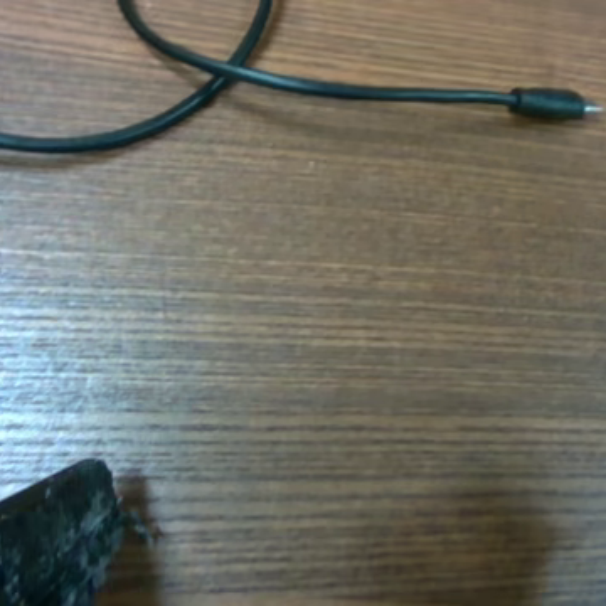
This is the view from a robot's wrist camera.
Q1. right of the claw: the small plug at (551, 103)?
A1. Yes

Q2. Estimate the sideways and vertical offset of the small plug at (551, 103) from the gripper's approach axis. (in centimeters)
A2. In the gripper frame, pointing the fingers straight at the small plug at (551, 103) calls for a shift of 4.7 centimetres to the right and 5.6 centimetres up.

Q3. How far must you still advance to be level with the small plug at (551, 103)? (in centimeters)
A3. Counting only the direction the gripper points, the small plug at (551, 103) is ahead of the jaw tips by 8.6 centimetres.

